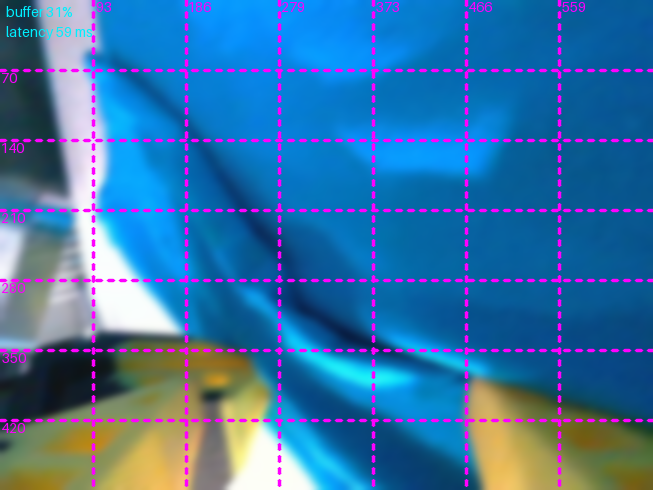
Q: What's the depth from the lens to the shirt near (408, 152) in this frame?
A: about 93 mm
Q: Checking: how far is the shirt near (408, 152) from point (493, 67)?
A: about 25 mm
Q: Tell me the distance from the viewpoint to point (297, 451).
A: about 168 mm
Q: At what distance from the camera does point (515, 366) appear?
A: about 82 mm
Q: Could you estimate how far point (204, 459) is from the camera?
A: about 140 mm
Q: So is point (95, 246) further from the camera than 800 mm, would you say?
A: no
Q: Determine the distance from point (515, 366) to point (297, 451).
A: about 118 mm
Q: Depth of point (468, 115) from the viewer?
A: about 79 mm
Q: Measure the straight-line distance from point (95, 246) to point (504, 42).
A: about 449 mm
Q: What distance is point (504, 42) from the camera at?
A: about 73 mm
